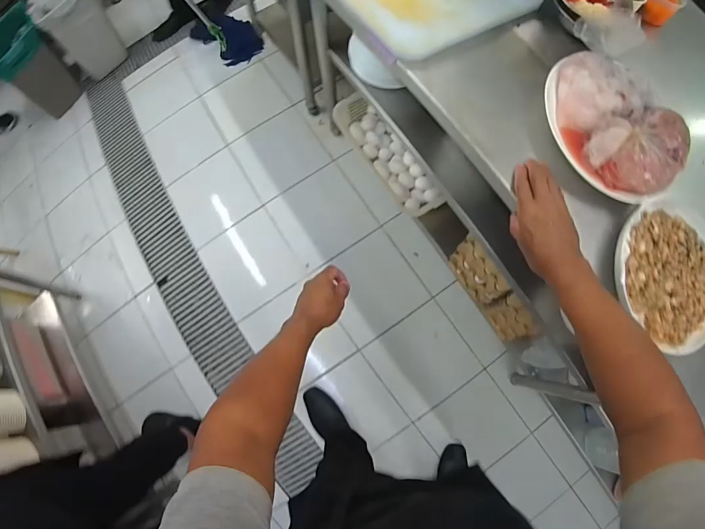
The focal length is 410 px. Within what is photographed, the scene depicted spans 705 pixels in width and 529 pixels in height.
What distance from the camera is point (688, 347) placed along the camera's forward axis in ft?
1.41

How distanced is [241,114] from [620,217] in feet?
4.63

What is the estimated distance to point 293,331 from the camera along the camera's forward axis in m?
0.54

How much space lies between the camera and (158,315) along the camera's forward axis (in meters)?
1.35

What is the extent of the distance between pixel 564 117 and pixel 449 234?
631 millimetres

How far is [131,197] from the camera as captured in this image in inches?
56.97

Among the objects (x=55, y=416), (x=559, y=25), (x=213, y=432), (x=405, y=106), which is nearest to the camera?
(x=213, y=432)

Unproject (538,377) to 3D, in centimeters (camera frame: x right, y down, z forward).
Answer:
(56.0, 35.4, 111.8)

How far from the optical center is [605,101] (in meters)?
0.46

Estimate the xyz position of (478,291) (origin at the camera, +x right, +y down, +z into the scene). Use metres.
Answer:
(0.342, 0.076, 1.071)

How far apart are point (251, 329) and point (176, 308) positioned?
290mm

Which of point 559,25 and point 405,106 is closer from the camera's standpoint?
point 559,25

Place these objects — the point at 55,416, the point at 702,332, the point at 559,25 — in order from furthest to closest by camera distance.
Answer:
1. the point at 55,416
2. the point at 559,25
3. the point at 702,332

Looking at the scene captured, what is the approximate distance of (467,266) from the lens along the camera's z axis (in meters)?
1.05

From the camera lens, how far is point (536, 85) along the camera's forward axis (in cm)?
56.3

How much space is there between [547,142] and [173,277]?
1.29 m

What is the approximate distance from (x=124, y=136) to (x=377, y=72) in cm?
121.2

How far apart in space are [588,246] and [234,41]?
5.494 ft

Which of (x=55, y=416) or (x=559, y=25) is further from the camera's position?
(x=55, y=416)

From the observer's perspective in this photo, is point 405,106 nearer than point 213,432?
No

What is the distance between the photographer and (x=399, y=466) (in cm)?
118.0

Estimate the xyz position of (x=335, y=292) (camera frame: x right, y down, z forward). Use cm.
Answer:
(-2.6, 4.4, 63.3)

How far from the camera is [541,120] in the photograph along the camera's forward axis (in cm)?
55.5
